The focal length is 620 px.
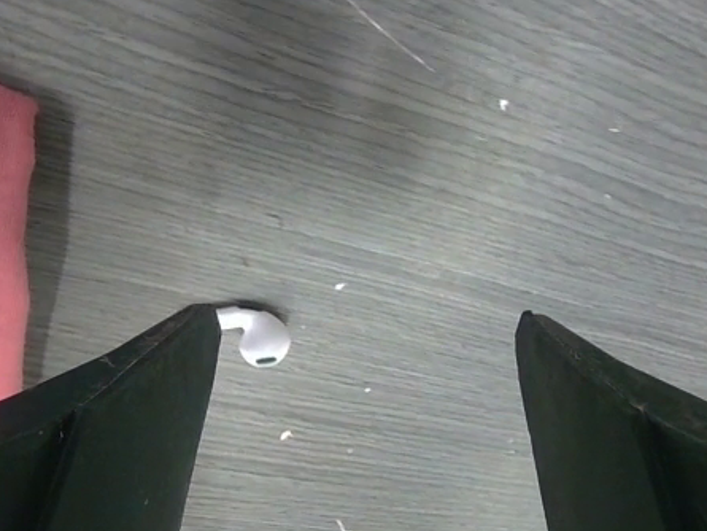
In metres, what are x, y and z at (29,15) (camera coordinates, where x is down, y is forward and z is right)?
(-0.058, 0.143, -0.075)

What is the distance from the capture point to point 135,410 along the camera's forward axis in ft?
0.328

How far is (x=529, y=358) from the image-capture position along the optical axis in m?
0.136

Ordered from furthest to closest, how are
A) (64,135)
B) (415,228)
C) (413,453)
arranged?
(413,453), (415,228), (64,135)

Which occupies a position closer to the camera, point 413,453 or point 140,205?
point 140,205

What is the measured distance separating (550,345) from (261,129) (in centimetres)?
9.3

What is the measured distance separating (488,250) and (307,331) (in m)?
0.063

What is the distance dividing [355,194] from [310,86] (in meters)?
0.034

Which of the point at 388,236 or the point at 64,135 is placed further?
the point at 388,236

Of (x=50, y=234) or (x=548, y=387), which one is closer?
(x=548, y=387)

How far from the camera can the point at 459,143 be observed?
0.176 meters

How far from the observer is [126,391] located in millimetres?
96

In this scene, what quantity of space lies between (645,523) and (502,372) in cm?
14.7

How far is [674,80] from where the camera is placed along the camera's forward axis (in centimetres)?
17.5

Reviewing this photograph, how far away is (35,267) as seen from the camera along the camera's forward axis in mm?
177

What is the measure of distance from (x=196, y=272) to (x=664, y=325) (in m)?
0.167

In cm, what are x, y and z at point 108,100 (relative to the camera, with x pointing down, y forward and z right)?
(-4.1, 15.6, -6.1)

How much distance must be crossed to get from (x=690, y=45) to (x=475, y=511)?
0.197 meters

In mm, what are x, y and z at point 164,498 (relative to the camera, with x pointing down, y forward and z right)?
(42, 114, -34)

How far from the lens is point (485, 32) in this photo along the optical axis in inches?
6.31

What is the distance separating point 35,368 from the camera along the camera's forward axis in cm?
19.4

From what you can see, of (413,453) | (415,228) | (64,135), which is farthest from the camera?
(413,453)

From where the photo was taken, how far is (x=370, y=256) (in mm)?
191
